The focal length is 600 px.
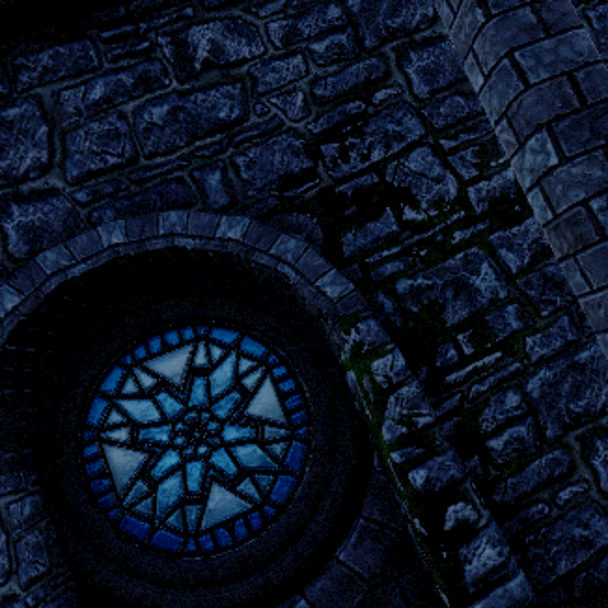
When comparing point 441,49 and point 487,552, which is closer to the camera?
point 487,552

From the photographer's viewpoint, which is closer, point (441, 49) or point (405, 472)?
point (405, 472)

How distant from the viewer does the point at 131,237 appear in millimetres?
4716

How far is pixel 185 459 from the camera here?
223 inches

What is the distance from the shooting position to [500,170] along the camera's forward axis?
16.1 ft

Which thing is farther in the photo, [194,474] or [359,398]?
[194,474]

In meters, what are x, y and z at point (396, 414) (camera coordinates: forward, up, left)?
(4.35, -0.79, -0.69)

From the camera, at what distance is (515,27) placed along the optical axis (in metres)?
2.07

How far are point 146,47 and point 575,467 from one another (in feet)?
16.0

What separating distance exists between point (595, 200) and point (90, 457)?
501 cm

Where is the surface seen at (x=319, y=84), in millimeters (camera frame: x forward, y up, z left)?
(5022, 1897, -152)

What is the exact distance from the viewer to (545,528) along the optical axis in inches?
176

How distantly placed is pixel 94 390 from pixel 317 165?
294 centimetres

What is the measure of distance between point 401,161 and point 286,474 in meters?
3.02

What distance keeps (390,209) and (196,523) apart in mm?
3270

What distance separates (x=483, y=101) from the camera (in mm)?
2343

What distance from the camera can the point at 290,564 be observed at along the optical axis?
5414mm

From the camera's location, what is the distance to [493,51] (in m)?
2.13

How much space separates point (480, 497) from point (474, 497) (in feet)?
0.23

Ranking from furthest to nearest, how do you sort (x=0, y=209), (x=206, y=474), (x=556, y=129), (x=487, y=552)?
(x=206, y=474) → (x=0, y=209) → (x=487, y=552) → (x=556, y=129)

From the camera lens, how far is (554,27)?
6.80 feet

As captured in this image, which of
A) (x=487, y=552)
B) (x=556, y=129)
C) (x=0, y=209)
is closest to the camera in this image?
(x=556, y=129)

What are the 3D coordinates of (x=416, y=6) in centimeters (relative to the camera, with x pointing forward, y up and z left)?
(514, 270, -103)
